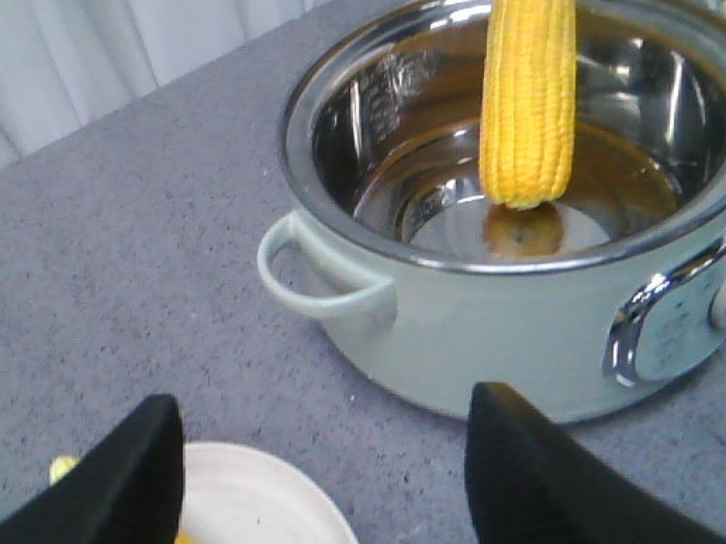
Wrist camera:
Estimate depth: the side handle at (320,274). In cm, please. approx. 34.4 cm
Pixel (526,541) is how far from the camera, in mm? approx. 95 mm
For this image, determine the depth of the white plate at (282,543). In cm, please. approx. 34.5 cm
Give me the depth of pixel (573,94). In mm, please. approx. 380 mm
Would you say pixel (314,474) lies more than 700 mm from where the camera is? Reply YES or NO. NO
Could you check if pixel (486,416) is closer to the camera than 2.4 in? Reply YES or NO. NO
